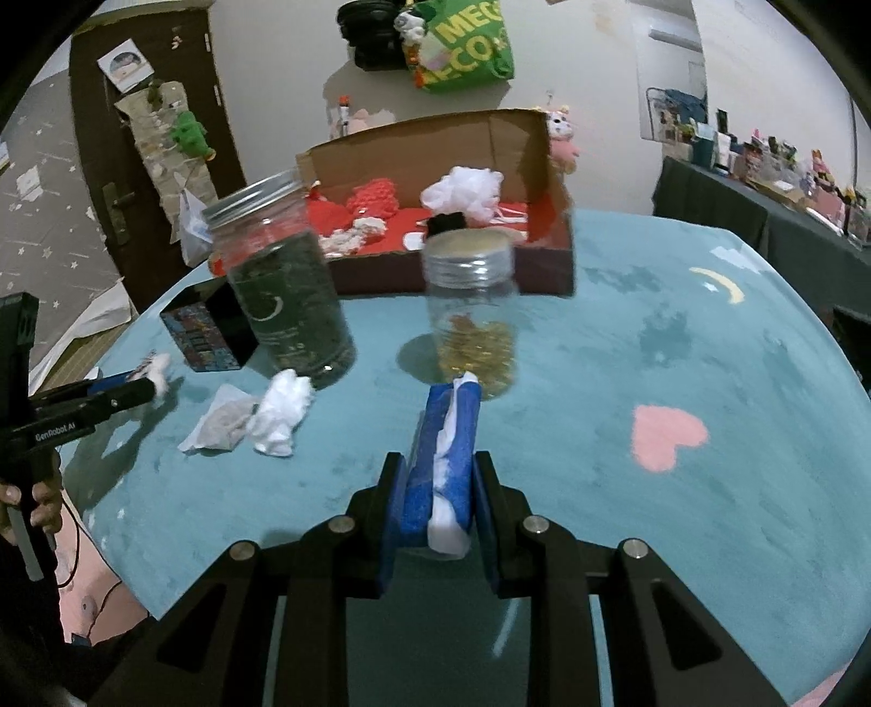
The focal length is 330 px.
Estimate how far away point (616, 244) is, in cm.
29.3
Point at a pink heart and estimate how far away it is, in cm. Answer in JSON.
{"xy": [660, 430], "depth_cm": 13.7}
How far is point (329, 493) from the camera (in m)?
0.144
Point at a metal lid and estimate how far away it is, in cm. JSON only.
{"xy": [243, 202], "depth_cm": 11.9}
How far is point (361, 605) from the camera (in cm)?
10.4
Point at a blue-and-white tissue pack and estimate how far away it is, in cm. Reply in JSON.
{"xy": [436, 516], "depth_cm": 9.5}
